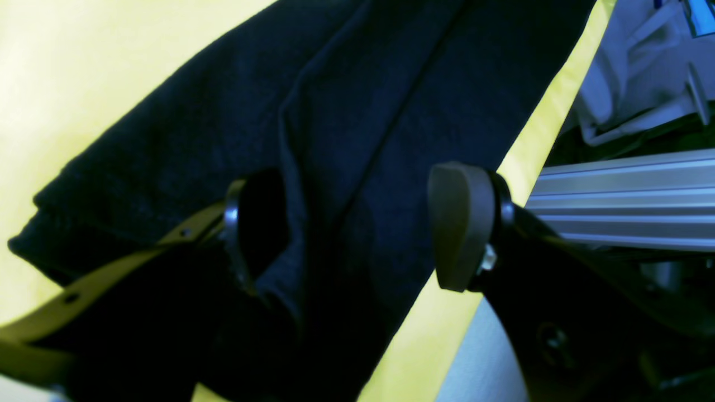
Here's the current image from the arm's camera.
How far off is the point at (25,109) from whoever took this picture, in metres?
0.099
How far back from the lens is the point at (346,216), in metres?
0.163
Determine the distance from the point at (25,109) to the point at (510,87). Give it in metres.
0.280
Looking at this photo, is the point at (599,92) or the point at (283,72) farther from where the picture was taken?
point at (599,92)
Distance of the point at (557,80) from the lens, in metres?
0.296
